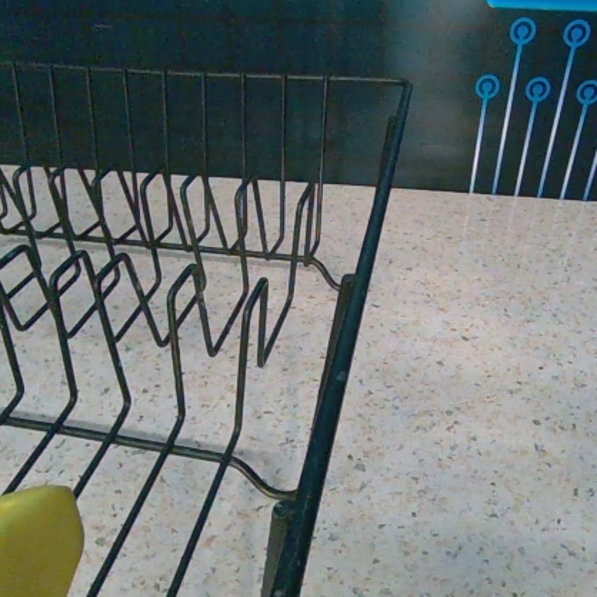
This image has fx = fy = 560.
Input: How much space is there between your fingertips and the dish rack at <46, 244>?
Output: approx. 37.7 centimetres
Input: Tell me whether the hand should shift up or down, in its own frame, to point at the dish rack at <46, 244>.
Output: down
